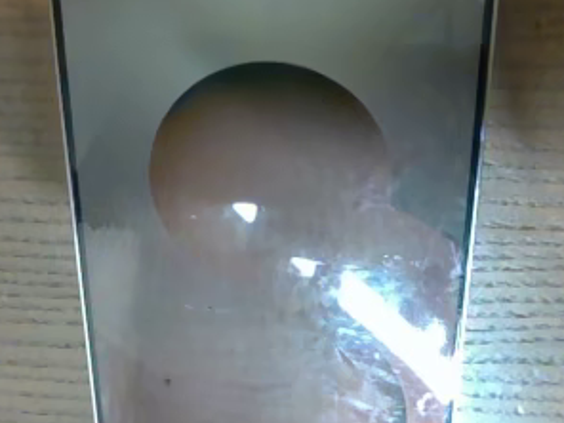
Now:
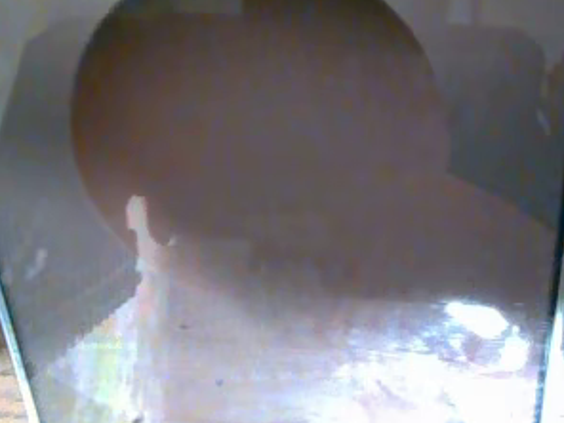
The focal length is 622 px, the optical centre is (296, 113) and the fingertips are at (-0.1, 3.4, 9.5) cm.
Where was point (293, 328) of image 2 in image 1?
[285, 311]
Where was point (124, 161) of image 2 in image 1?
[184, 189]
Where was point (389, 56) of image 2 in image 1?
[360, 129]
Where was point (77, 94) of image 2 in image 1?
[156, 141]
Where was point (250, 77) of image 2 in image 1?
[271, 138]
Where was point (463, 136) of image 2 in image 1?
[405, 183]
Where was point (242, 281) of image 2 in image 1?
[253, 276]
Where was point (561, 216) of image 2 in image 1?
[464, 237]
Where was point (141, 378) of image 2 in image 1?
[174, 346]
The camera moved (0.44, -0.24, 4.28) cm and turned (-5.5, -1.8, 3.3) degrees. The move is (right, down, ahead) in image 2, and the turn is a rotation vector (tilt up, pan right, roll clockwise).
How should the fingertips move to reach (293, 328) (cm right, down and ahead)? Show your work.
In image 1: (285, 311)
Lens distortion: small
Without the rotation = (285, 311) rotated by (5.5, 1.8, -3.3) degrees = (314, 247)
Shift in y = 247 - 328 = -81 px
Pixels from centre = 247 - 113 = 134 px
Depth = (focal length · move down - pixels from centre · move ahead) / shift = (622 · (-0.24) - 134 · 4.28) / (-81) = (-149.28 - 573.52) / (-81) = -722.8 / (-81) = 8.9 cm
Right of the camera = (x - centre x) · depth / focal length = (293 - 296) · 8.9 / 622 = 0.0 cm
Down from the camera = (y - centre y) · depth / focal length = (328 - 113) · 8.9 / 622 = 3.1 cm
From the fingertips = (right, down, depth) - fingertips = (0.0, 3.1, 8.9) - (-0.1, 3.4, 9.5) = (0.1, -0.3, -0.6) cm
Between the fingers? yes
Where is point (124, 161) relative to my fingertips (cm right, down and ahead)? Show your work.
In image 1: (184, 189)
Lens distortion: small
Without the rotation = (184, 189) rotated by (5.5, 1.8, -3.3) degrees = (208, 134)
Shift in x = 208 - 124 = 84 px
Pixels from centre = 208 - 296 = -88 px
Depth = (focal length · move right - pixels from centre · move ahead) / shift = (622 · 0.44 - (-88) · 4.28) / 84 = (273.68 - (-376.64)) / 84 = 650.32 / 84 = 7.7 cm
Right of the camera = (x - centre x) · depth / focal length = (124 - 296) · 7.7 / 622 = -2.1 cm
Down from the camera = (y - centre y) · depth / focal length = (161 - 113) · 7.7 / 622 = 0.6 cm
From the fingertips = (right, down, depth) - fingertips = (-2.1, 0.6, 7.7) - (-0.1, 3.4, 9.5) = (-2.0, -2.8, -1.8) cm
Between the fingers? no
